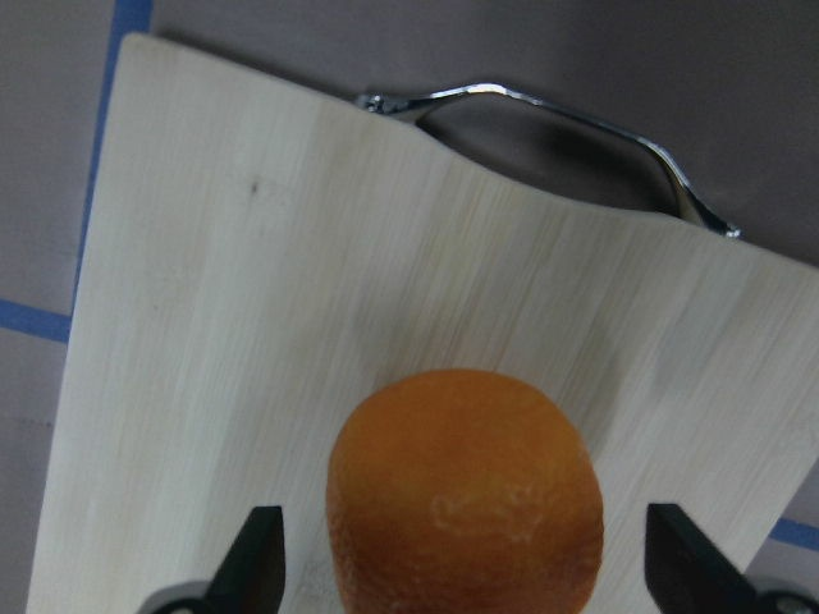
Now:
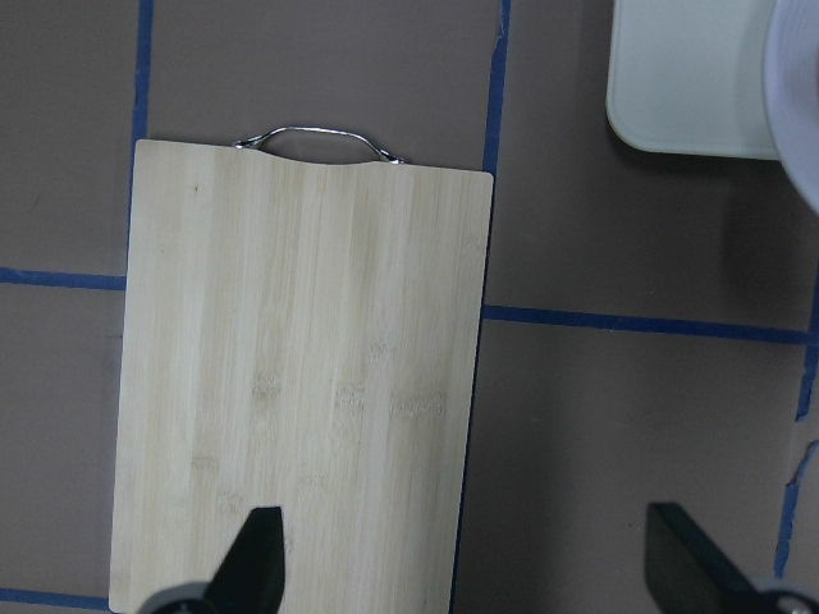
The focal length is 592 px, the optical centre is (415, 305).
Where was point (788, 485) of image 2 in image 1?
out of view
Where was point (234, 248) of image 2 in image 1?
[318, 336]
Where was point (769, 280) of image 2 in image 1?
out of view
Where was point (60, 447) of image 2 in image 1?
out of view
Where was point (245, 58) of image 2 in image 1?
out of view
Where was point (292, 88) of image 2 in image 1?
out of view
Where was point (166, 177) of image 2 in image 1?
[187, 143]
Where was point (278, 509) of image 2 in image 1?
on the gripper
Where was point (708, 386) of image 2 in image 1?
out of view
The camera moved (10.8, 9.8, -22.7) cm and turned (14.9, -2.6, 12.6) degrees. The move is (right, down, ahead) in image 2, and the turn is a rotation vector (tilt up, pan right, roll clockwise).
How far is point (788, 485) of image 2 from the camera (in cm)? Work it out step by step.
In image 1: out of view, so can't triangulate
Estimated depth ≈ 41.2 cm
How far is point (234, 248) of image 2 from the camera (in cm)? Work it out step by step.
In image 1: (318, 336)
Lens distortion: small
With the camera's turn undone = (318, 336) rotated by (-14.9, 2.6, -12.6) degrees = (368, 513)
Parallax in y = 513 - 248 = 265 px
Pixels from centre = 513 - 305 = 208 px
Depth = (focal length * move down - pixels from centre * move ahead) / parallax = (592 * 9.8 - 208 * (-22.7)) / 265 = (5801.6 - (-4721.6)) / 265 = 10523.2 / 265 = 39.7 cm
